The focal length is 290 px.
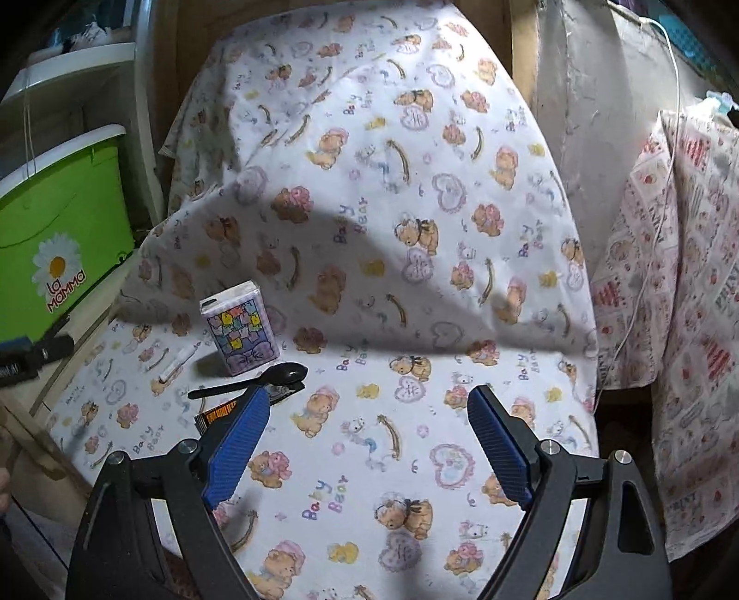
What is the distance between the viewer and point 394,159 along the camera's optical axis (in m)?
0.202

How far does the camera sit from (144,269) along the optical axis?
24.4 centimetres

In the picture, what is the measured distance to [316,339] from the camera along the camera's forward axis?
0.269 meters

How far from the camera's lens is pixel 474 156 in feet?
0.713

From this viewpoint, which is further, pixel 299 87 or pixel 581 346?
pixel 299 87

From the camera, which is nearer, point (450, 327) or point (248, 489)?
point (248, 489)

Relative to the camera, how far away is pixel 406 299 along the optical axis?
0.230 metres

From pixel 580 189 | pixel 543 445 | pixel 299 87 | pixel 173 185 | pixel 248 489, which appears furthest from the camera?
pixel 173 185

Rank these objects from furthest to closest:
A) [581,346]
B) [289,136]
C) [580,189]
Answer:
[580,189], [581,346], [289,136]

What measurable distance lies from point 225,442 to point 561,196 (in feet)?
1.031

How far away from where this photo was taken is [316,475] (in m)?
0.170

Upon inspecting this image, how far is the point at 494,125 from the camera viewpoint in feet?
0.709

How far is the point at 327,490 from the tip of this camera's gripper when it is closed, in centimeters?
9.4

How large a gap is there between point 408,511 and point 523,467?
0.122 meters

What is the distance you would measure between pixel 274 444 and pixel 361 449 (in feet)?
0.215

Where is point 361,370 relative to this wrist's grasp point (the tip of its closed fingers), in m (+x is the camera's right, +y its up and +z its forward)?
(-0.007, -0.016, 0.115)

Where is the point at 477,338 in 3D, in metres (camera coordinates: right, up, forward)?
(0.101, -0.026, 0.252)

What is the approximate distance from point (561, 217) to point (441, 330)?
0.541ft

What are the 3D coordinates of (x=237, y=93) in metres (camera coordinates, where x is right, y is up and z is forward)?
(-0.171, 0.284, 0.258)

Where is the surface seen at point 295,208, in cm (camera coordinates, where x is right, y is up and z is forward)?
(-5.5, 7.7, 19.9)

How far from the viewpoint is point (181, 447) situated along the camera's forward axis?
6.4 centimetres

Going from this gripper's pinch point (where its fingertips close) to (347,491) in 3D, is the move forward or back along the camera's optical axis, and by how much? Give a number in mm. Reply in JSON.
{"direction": "forward", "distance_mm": 32}

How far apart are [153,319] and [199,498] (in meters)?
0.341

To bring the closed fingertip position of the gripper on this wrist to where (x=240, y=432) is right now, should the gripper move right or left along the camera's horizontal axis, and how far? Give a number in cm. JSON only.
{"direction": "left", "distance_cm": 4.4}

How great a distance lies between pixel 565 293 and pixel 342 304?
209 millimetres

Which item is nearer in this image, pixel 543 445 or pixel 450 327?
pixel 543 445

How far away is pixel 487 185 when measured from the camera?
0.221 metres
